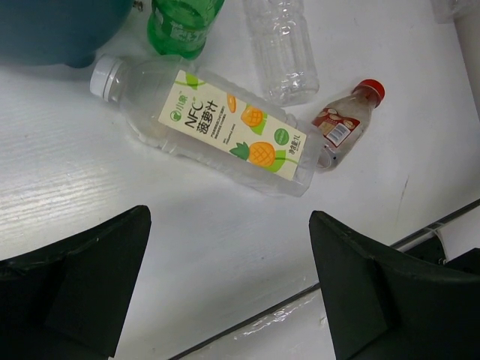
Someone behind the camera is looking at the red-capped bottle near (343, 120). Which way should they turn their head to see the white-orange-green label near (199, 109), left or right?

left

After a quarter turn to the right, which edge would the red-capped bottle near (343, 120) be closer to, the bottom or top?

bottom

